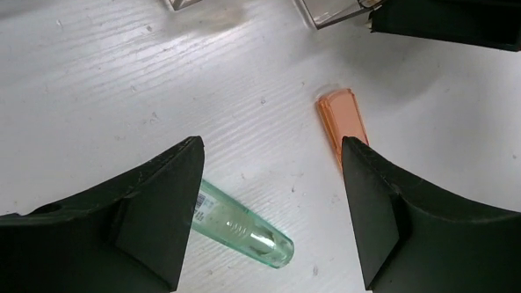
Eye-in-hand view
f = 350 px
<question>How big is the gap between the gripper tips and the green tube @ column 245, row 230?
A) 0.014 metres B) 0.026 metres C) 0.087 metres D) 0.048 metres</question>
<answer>C) 0.087 metres</answer>
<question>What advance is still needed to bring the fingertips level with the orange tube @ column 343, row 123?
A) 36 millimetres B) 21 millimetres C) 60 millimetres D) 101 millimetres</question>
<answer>C) 60 millimetres</answer>
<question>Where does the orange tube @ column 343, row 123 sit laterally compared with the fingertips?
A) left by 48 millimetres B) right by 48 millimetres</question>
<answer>B) right by 48 millimetres</answer>
